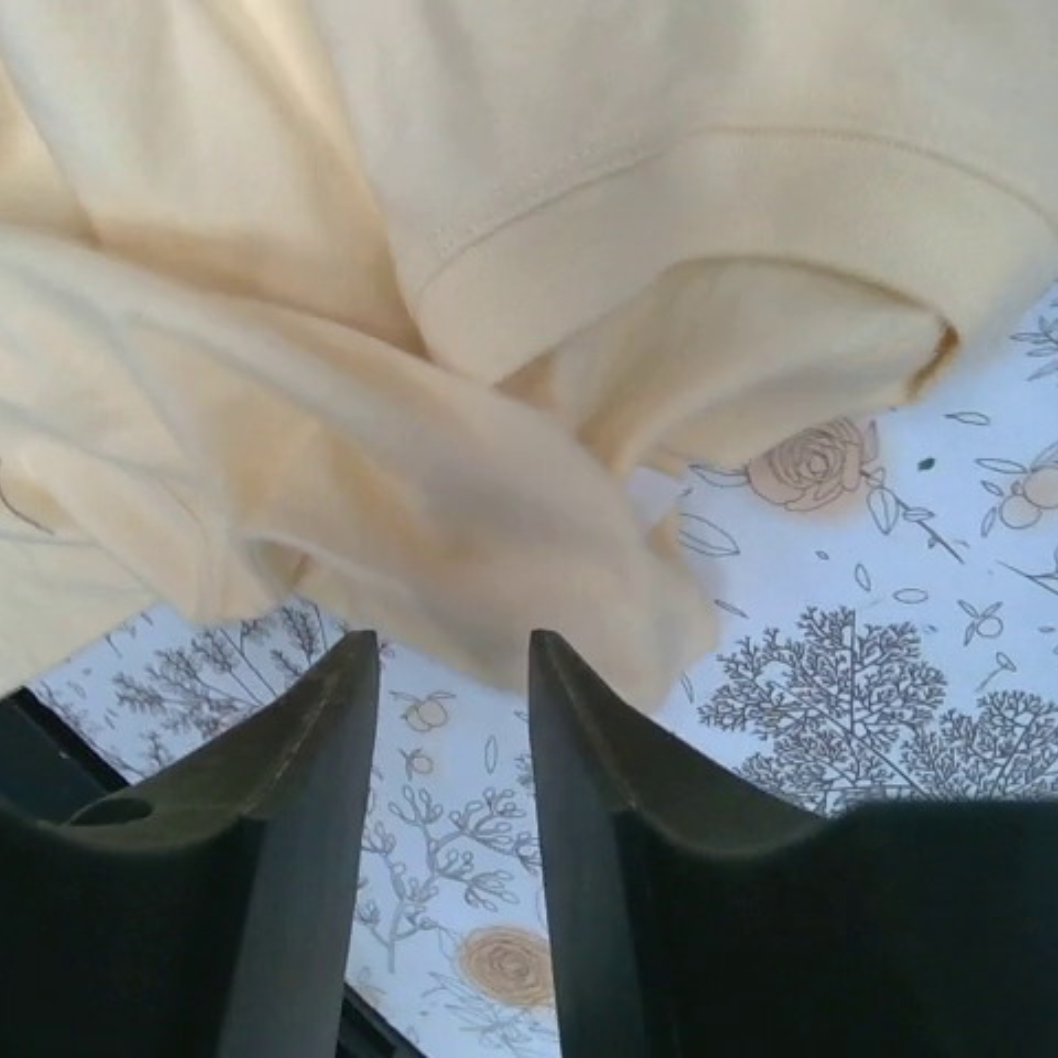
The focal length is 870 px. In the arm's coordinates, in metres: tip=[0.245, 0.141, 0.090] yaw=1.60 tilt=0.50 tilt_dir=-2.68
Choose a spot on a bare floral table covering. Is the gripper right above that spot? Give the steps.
Bare floral table covering: pixel (966, 640)
Where the gripper would land: (506, 530)
Gap right in the picture ≈ 0.109 m
Gap up in the picture ≈ -0.030 m
Picture right, in the arm's axes = (cos(yaw), sin(yaw)) = (cos(1.60), sin(1.60)) = (-0.029, 1.000)
Picture up, in the arm's axes = (-sin(yaw), cos(yaw)) = (-1.000, -0.029)
Move = gap right * picture right + gap up * picture up = 0.109 * (-0.029, 1.000) + (-0.030) * (-1.000, -0.029) = (0.027, 0.110) m
Target = tip + move = (0.245, 0.141) + (0.027, 0.110) = (0.272, 0.251) m
Length of the move = sqrt(0.027^2 + 0.110^2) = 0.113 m
Lined up (within 0.02 m)? 0.113 >= 0.02, so no
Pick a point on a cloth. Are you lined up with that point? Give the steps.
Cloth: pixel (225, 307)
Where the gripper would land: (506, 530)
Gap right in the picture ≈ -0.057 m
Gap up in the picture ≈ 0.050 m
Picture right, in the arm's axes = (cos(yaw), sin(yaw)) = (cos(1.60), sin(1.60)) = (-0.029, 1.000)
Picture up, in the arm's axes = (-sin(yaw), cos(yaw)) = (-1.000, -0.029)
Move = gap right * picture right + gap up * picture up = -0.057 * (-0.029, 1.000) + 0.050 * (-1.000, -0.029) = (-0.048, -0.058) m
Target = tip + move = (0.245, 0.141) + (-0.048, -0.058) = (0.197, 0.083) m
Length of the move = sqrt((-0.048)^2 + (-0.058)^2) = 0.075 m
Lined up (within 0.02 m)? 0.075 >= 0.02, so no
